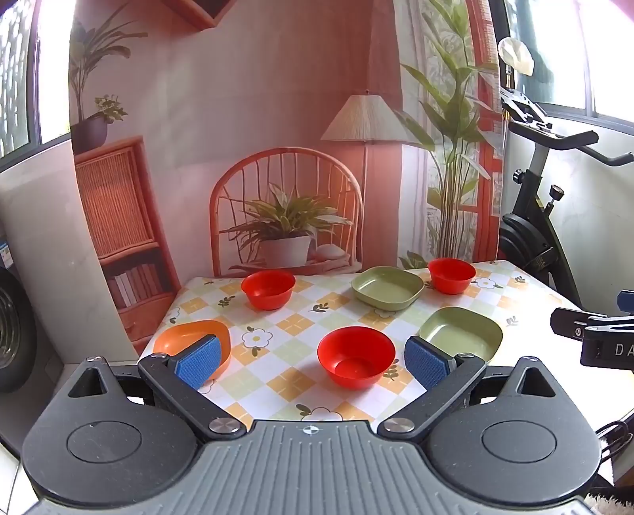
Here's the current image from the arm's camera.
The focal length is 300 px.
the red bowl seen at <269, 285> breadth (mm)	109
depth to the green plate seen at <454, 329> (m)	0.504
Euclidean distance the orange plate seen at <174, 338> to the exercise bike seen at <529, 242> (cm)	109.2
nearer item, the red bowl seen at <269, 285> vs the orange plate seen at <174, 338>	orange plate
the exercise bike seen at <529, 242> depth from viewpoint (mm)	827
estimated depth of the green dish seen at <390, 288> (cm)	66.9
